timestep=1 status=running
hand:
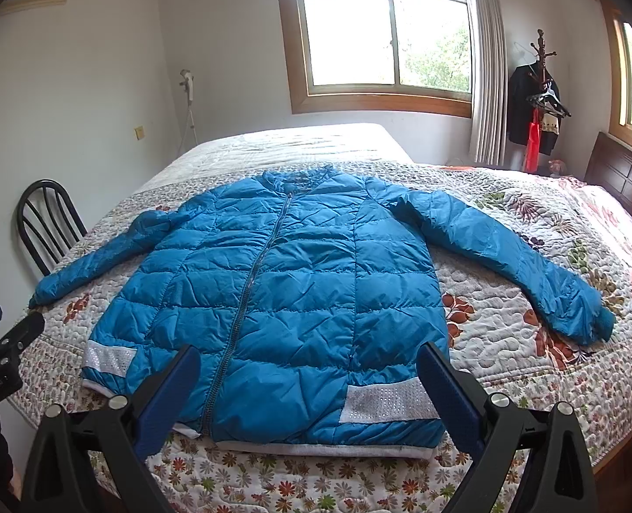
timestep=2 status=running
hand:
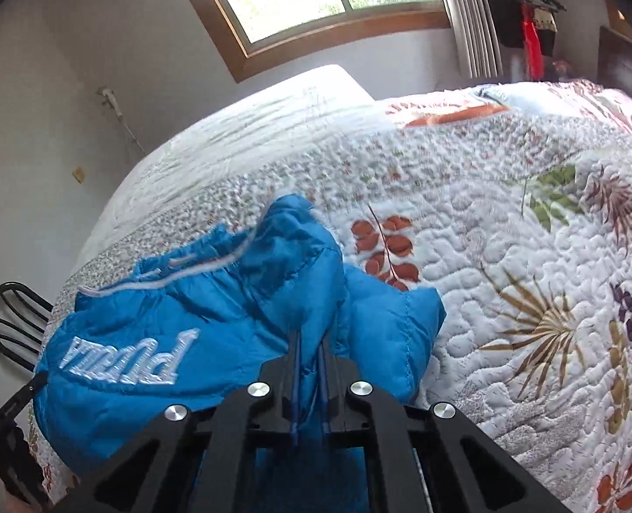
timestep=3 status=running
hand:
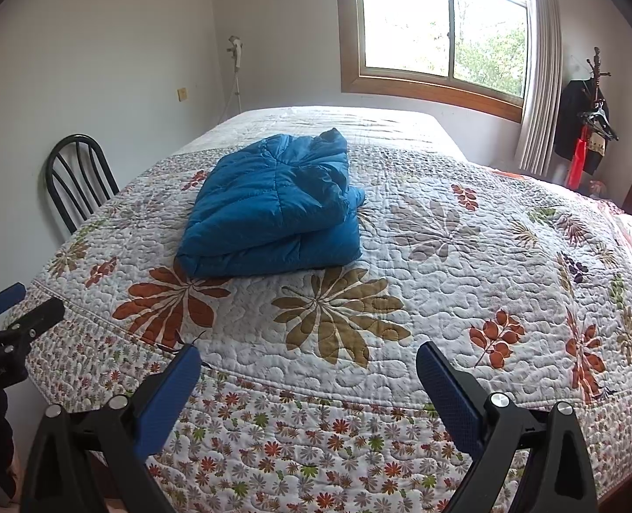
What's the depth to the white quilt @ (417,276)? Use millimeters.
319

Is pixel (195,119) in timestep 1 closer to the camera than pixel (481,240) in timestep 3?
No.

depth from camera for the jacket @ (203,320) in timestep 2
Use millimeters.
191

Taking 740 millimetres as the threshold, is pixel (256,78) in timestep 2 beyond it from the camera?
Yes.

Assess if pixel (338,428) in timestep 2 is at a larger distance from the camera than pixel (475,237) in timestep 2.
No.

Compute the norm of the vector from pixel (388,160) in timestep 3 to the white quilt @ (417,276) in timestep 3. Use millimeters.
372

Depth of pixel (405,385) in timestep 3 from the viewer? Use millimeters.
214

